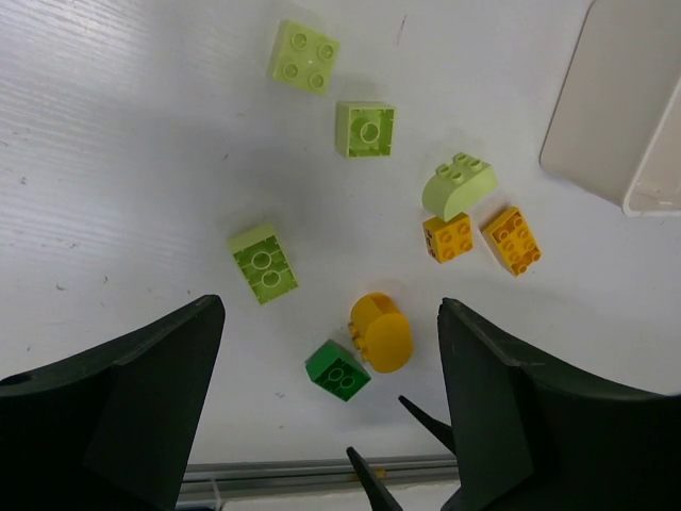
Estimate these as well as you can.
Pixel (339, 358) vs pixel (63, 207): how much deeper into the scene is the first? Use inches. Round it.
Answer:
4 in
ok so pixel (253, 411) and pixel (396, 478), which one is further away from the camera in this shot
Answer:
pixel (396, 478)
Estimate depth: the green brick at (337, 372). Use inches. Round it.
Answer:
14 in
